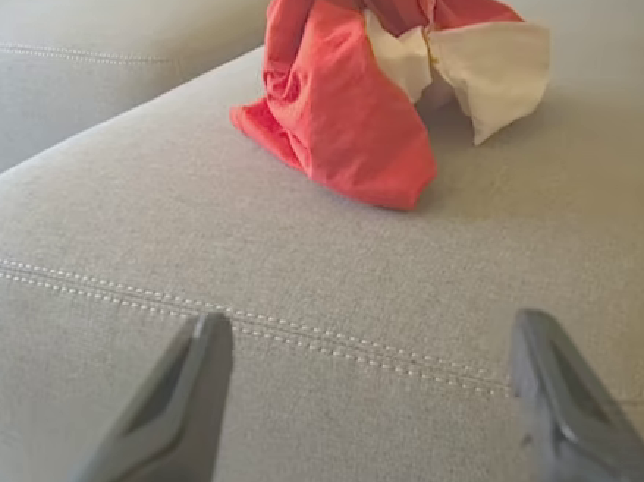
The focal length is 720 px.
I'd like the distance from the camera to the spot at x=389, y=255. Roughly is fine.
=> 0.39 m
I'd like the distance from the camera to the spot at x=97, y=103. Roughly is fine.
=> 0.94 m
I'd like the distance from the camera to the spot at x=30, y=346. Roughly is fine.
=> 0.46 m
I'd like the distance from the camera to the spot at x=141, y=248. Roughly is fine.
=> 0.44 m
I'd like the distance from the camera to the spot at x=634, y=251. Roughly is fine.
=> 0.38 m
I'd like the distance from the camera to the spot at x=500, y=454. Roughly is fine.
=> 0.33 m
